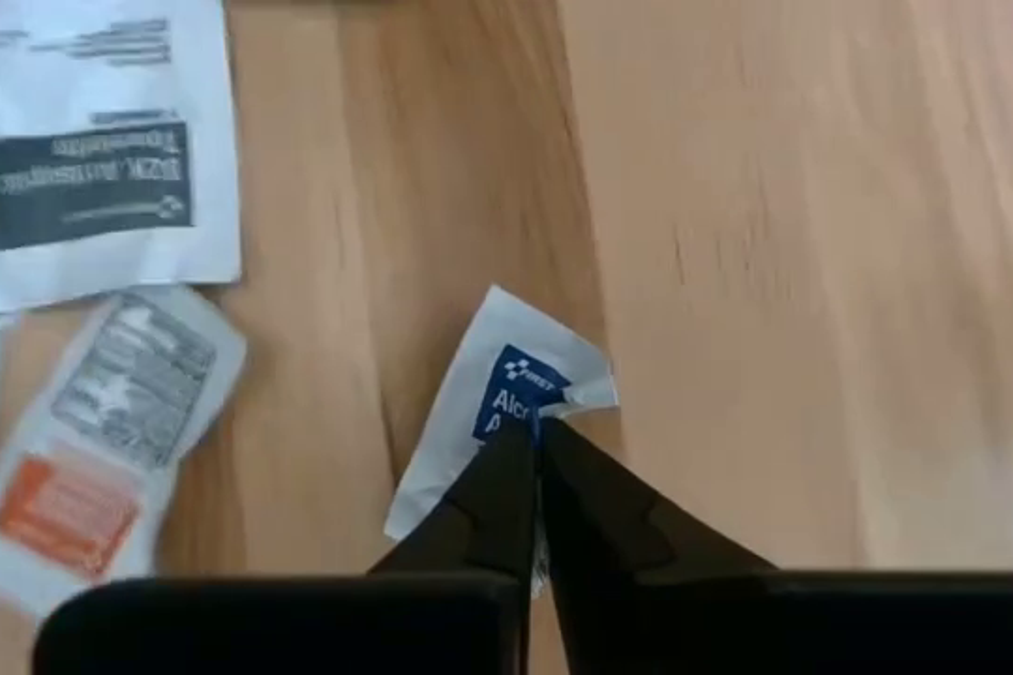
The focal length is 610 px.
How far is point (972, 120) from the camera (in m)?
0.121
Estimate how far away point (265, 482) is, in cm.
10.9
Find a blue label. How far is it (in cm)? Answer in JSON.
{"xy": [528, 385], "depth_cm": 11.2}
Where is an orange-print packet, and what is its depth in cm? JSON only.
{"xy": [55, 535], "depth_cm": 10.6}
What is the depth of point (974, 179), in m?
0.120
